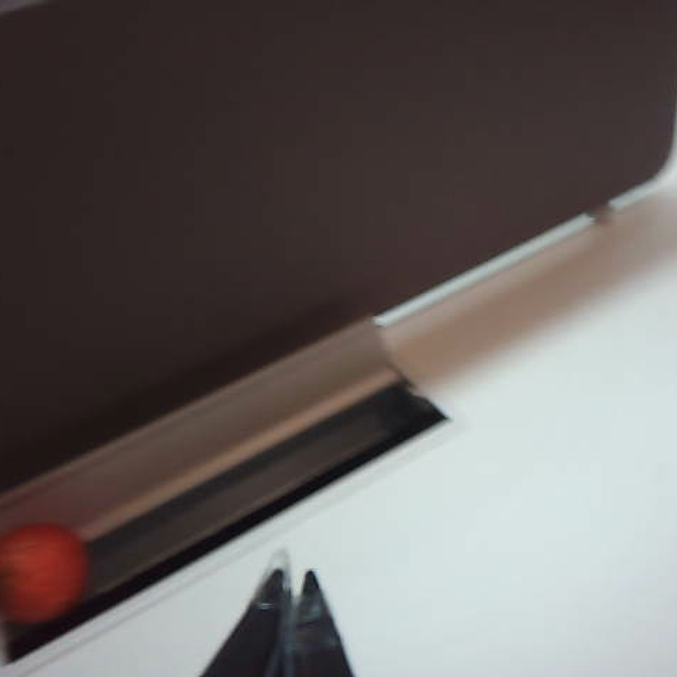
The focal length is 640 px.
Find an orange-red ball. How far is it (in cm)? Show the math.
Position in the image: (38, 564)
Opposite edges: (37, 523), (37, 622)
Apparent size = 622 - 523 = 99 px
Actual size ~ 6.6 cm
Distance from the camera = focal length * actual size / apparent size = 640 * 6.6 / 99 = 42.7 cm
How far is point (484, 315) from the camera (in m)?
0.636
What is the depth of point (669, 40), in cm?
62.2
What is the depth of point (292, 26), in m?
0.435
